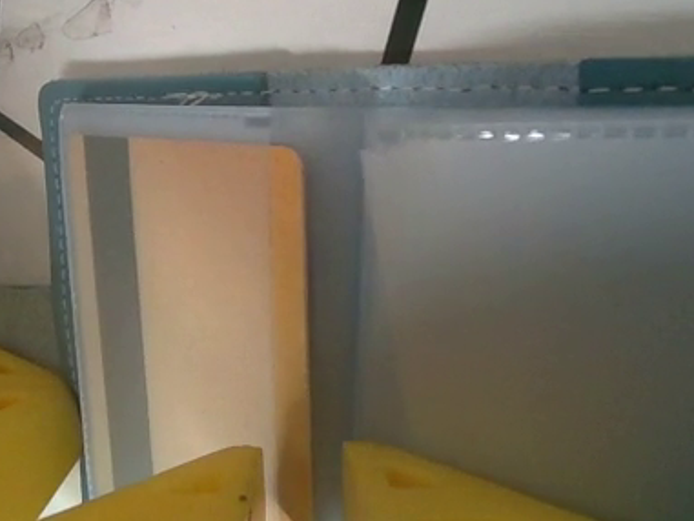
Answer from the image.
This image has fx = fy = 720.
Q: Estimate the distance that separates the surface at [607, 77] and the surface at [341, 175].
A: It comes to 1.2in.
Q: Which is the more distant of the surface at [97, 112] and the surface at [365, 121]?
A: The surface at [97, 112] is the more distant one.
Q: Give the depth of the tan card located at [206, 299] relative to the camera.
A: It's roughly 4.0in from the lens.
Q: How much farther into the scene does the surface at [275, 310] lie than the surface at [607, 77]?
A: Just about 0.8in.
